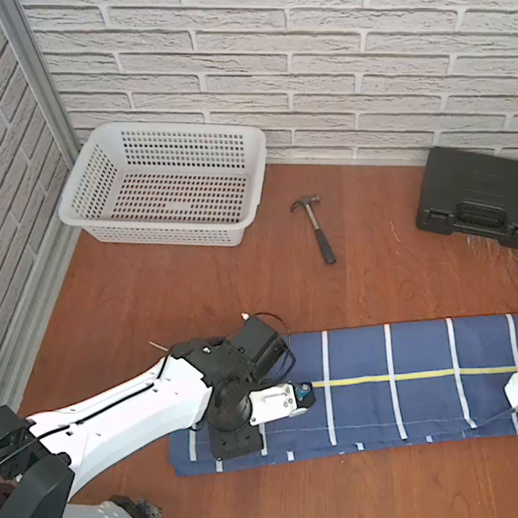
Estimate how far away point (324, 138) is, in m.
1.22
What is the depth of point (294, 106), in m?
1.17
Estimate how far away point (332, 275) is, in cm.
105.6
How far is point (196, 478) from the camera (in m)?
0.83
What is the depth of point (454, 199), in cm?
109.4
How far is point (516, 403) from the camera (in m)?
0.85
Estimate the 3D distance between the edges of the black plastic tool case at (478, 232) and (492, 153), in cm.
20.4
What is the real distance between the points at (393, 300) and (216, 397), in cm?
48.0
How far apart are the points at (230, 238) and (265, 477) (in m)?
0.41
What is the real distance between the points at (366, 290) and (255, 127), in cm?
40.2
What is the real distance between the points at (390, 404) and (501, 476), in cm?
18.7
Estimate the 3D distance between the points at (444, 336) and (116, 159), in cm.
74.0
